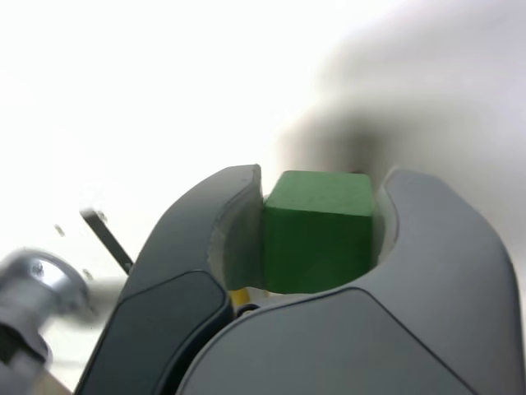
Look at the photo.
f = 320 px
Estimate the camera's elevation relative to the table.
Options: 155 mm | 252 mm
252 mm
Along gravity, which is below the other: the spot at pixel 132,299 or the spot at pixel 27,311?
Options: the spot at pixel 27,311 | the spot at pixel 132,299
the spot at pixel 27,311
